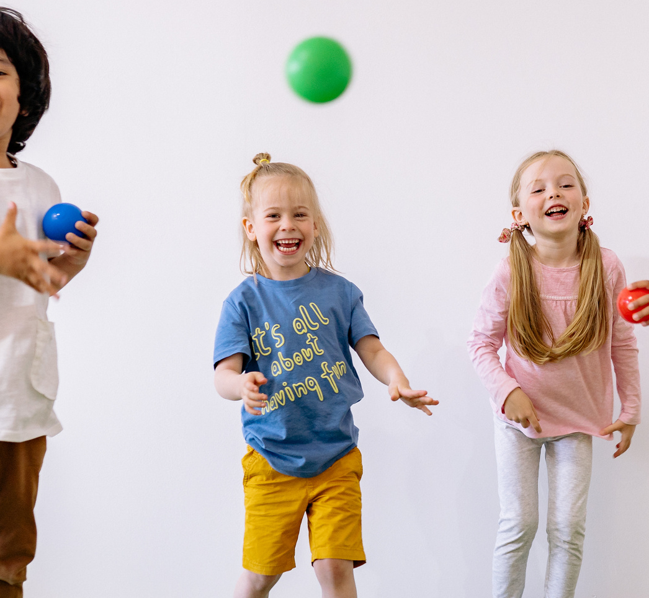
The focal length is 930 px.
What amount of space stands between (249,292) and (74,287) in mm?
667

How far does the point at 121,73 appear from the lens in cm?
266

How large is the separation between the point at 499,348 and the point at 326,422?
1.82 ft

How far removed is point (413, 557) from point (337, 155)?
1.14 m

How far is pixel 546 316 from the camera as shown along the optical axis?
7.64ft

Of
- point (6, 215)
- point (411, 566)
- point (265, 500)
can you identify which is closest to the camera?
point (6, 215)

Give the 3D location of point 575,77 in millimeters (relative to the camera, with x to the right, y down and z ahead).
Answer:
(703, -620, 2586)

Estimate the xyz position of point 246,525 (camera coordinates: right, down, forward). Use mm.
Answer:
(-185, 538, 2222)

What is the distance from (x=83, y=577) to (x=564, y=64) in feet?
6.43

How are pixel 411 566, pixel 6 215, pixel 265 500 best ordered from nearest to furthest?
pixel 6 215 → pixel 265 500 → pixel 411 566

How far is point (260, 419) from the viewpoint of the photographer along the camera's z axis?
2.17m

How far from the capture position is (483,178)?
2589mm

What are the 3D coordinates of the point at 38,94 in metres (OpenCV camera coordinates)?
(-0.58, -0.42, 1.94)

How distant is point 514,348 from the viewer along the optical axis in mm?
2358

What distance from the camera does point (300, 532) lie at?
254cm

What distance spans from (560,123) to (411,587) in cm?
135

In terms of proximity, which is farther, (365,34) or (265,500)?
(365,34)

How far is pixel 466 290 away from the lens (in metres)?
2.58

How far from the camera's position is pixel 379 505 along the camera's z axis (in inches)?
101

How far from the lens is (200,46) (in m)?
2.65

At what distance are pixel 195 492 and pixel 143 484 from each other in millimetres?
149

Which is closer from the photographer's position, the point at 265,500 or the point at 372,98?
the point at 265,500

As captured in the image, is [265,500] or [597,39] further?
[597,39]
